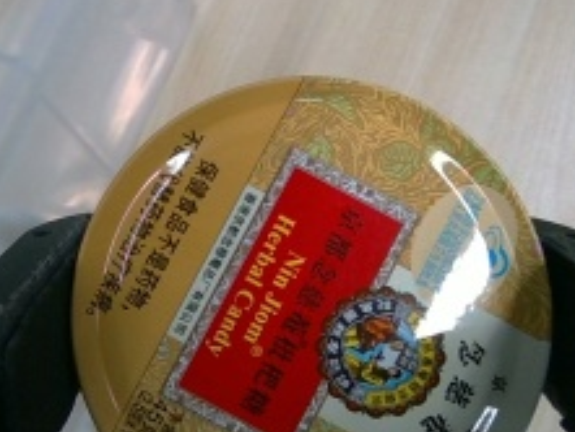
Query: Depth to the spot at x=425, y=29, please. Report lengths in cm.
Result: 22.9 centimeters
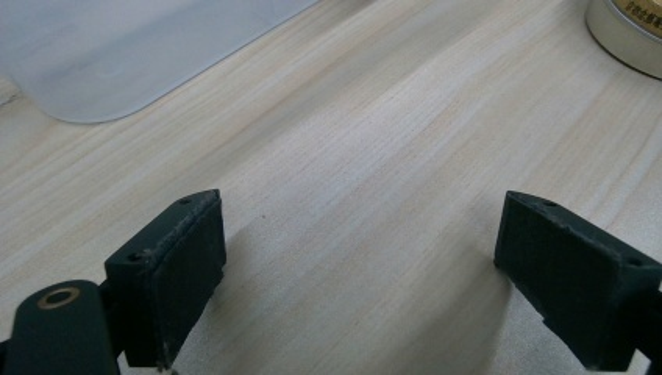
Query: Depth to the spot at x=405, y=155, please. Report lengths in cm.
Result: 12.1 centimeters
